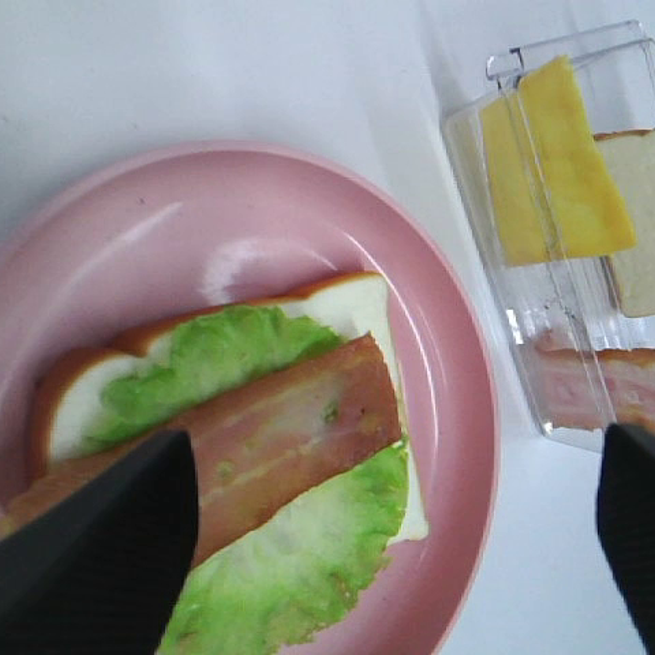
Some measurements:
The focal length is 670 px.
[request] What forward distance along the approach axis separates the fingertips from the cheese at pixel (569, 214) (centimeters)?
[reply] approx. 17.7cm
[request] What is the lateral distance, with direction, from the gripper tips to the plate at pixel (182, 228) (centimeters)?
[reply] 7.1cm left
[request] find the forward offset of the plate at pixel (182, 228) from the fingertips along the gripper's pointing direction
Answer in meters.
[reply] approx. 0.122m
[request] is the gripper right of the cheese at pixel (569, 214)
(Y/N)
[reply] N
